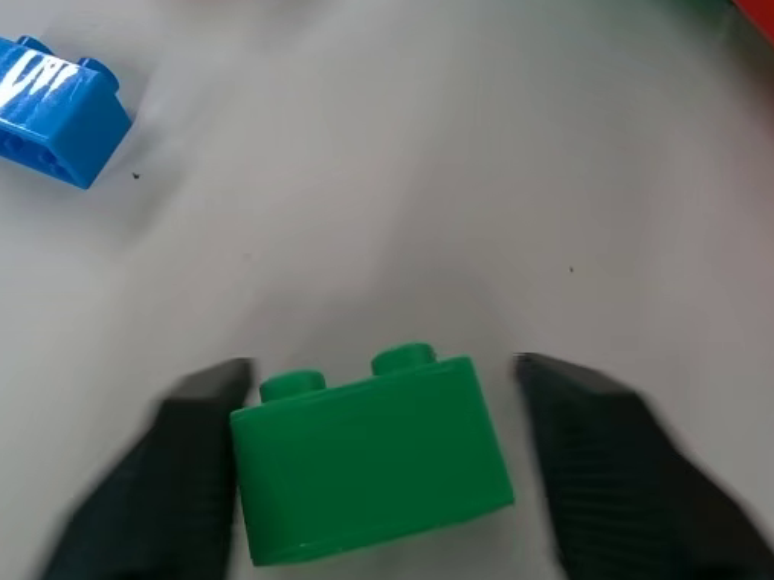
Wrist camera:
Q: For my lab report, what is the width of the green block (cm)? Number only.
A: 2.2
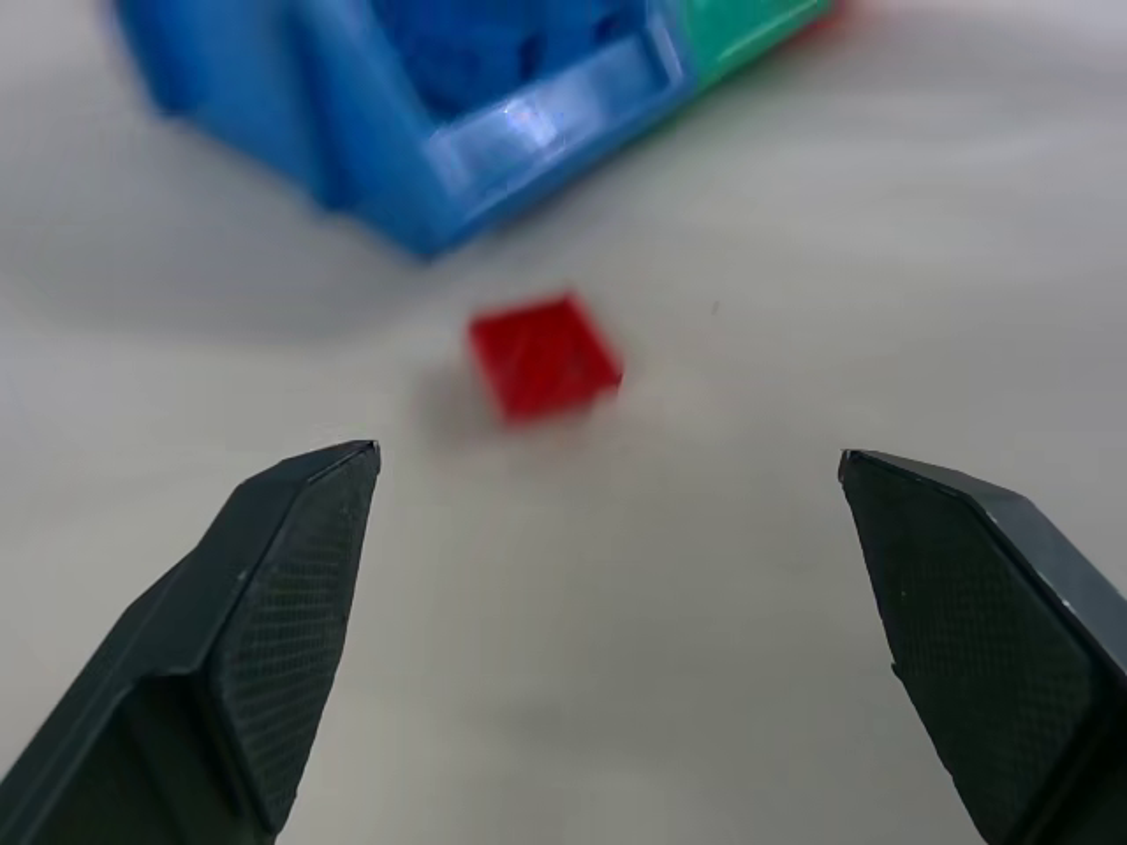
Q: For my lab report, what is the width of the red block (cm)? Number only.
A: 3.3
